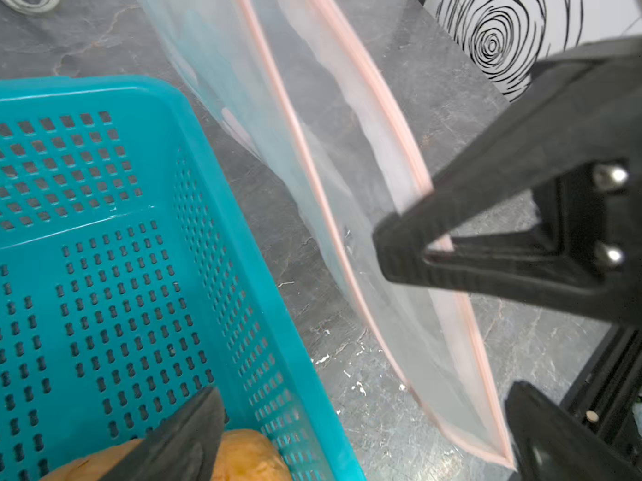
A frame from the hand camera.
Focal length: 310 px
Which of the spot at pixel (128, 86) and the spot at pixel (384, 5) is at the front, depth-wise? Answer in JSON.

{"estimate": "spot at pixel (128, 86)"}

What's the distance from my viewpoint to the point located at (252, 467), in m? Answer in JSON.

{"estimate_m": 0.191}

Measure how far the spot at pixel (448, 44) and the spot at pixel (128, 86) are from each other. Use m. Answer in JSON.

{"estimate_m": 0.591}

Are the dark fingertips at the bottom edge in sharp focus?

No, they look blurry.

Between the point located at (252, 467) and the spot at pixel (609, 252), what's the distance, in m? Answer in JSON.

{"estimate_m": 0.203}

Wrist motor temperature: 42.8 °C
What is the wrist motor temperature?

The wrist motor temperature is 42.8 °C.

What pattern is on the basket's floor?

Rows of small holes

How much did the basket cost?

Can't tell from the photo

